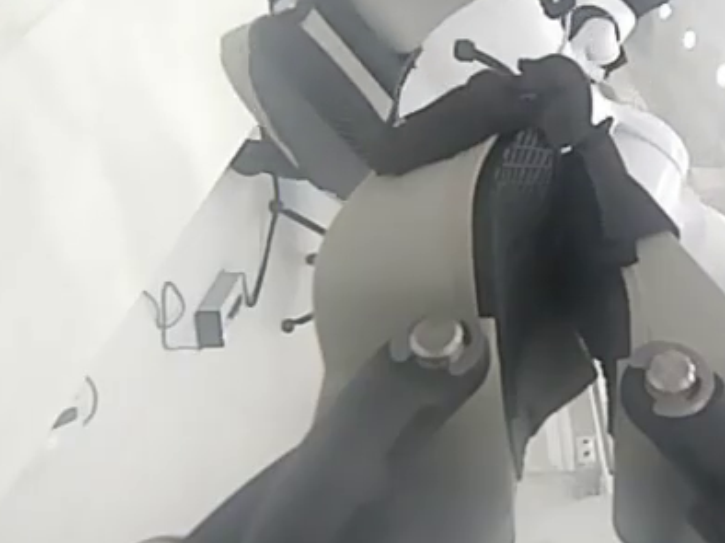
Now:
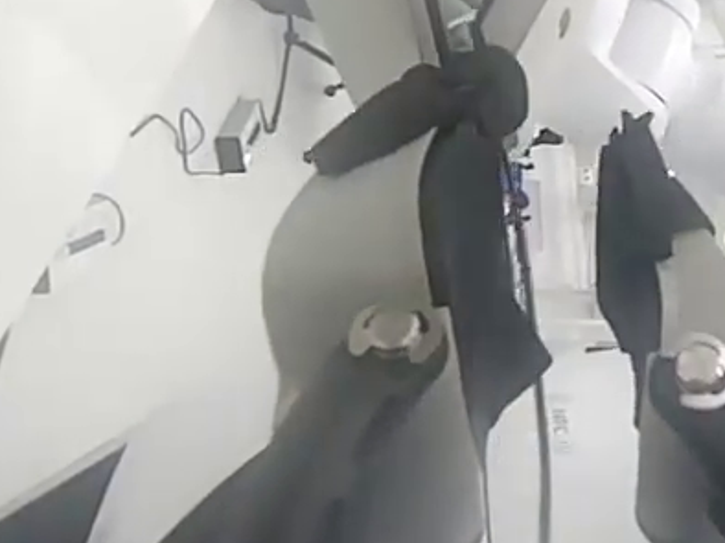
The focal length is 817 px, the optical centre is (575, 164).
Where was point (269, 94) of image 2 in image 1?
[252, 267]
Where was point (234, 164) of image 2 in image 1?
[213, 339]
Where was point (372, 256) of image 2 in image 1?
moved
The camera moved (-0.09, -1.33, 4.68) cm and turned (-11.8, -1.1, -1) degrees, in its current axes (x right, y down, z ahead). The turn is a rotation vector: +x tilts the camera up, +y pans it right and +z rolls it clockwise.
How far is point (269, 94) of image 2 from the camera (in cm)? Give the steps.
Match in image 1: (252, 267)
Lens distortion: small
Without the rotation = (252, 267) rotated by (11.8, 1.1, 1) degrees = (271, 92)
Disparity in x = 271 - 269 = 2 px, too small to triangulate
Depth ≈ 292.9 cm
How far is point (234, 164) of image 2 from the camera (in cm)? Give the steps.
Match in image 1: (213, 339)
Lens distortion: small
Without the rotation = (213, 339) rotated by (11.8, 1.1, 1) degrees = (238, 161)
Disparity in x = 238 - 234 = 4 px, too small to triangulate
Depth ≈ 256.9 cm
